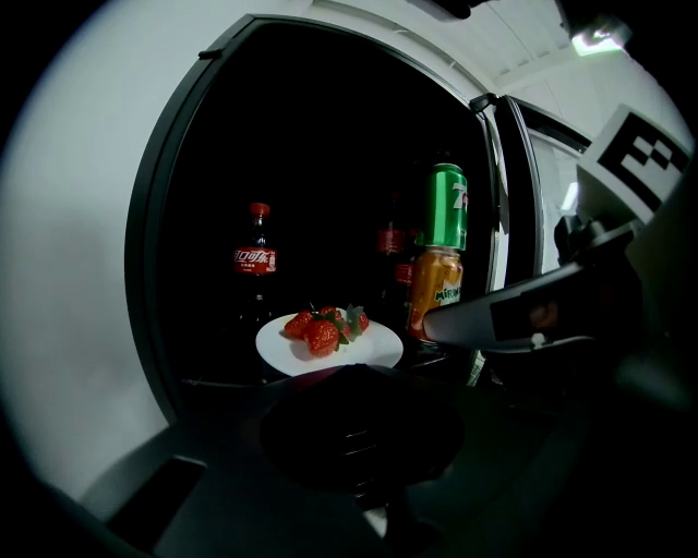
**I want to know how far the surface at 469,311 is from the camera. Give it in centimeters.**
Approximately 8.1 cm.

**Can you tell if the surface at 255,270 is more than 8 cm away from the camera? (Y/N)**
Y.

**Depth to the surface at 315,350, please. Give it in centimeters.**
Around 13.5 cm.

**How far do you reckon the surface at 255,270 is from the surface at 454,281, in centimeters?**
About 23.5 cm, straight-line.

**Now find how far the surface at 469,311 is from the surface at 452,279. Give it in centimeters.**
The distance is about 10.2 cm.

**How far is the surface at 250,256 to the surface at 315,350, in centimeters?**
About 13.6 cm.

**How far into the scene is the surface at 454,281, counting from the camera, in centimeters?**
The surface at 454,281 sits about 17.0 cm away.

**What's farther from the viewpoint: the surface at 250,256 or the surface at 460,338?**
The surface at 250,256 is deeper.

